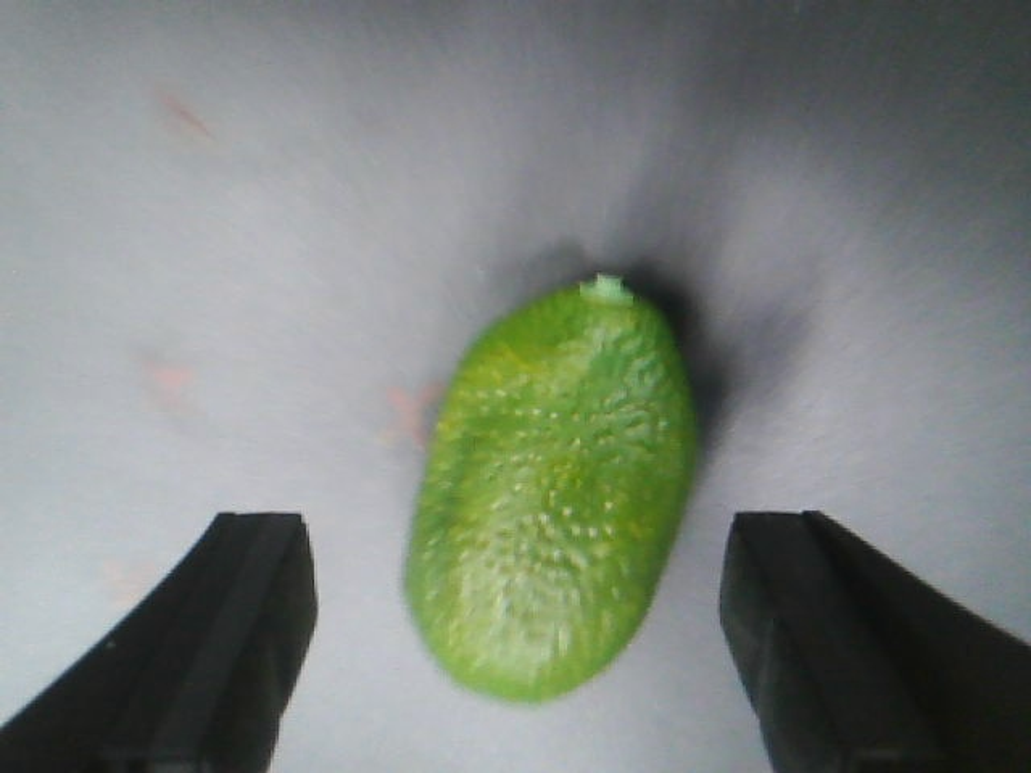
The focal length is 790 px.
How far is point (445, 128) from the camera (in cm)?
15.0
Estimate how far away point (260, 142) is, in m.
0.152
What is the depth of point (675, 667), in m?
0.172
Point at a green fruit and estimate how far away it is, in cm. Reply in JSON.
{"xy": [556, 483], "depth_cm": 13.4}
